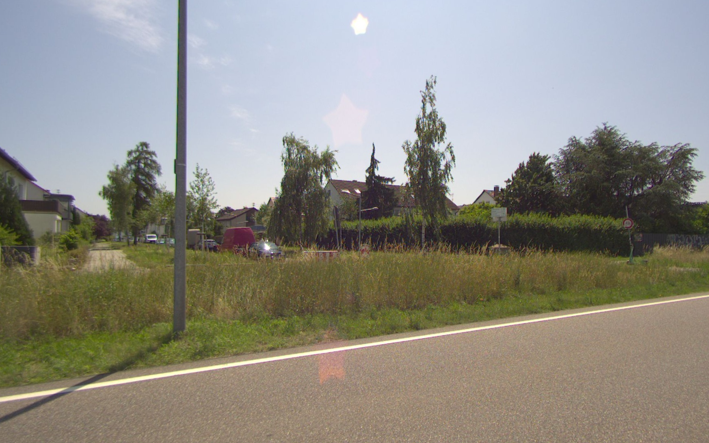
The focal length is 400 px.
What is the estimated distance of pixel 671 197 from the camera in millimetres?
35851

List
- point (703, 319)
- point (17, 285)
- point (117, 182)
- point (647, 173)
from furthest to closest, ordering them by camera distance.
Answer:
point (117, 182) → point (647, 173) → point (703, 319) → point (17, 285)

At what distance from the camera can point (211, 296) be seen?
6654 millimetres

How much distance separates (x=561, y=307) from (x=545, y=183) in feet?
119

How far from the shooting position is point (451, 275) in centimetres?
873

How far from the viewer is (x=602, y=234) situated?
104ft

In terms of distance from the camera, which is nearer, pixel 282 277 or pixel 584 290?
pixel 282 277

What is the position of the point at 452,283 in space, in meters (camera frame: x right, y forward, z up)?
(2.13, 8.72, -1.30)

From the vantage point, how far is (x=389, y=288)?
26.7 feet

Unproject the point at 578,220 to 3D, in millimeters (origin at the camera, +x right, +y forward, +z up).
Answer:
(17237, 30803, 82)

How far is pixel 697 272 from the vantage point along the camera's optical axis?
1411 cm

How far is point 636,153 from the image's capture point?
38108mm

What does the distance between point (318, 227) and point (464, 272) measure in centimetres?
3323

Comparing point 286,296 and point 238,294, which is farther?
point 286,296

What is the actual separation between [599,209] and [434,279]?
117 feet

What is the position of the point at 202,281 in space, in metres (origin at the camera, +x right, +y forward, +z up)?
(-2.55, 6.71, -0.96)

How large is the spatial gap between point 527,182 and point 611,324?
38.7m

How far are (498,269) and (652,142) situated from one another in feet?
124

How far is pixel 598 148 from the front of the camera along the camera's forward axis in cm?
3895

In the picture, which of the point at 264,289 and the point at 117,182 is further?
the point at 117,182

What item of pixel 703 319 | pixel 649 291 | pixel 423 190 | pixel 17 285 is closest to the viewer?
pixel 17 285

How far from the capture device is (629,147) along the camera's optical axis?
37.7m

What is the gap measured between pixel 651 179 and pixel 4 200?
48.7 m
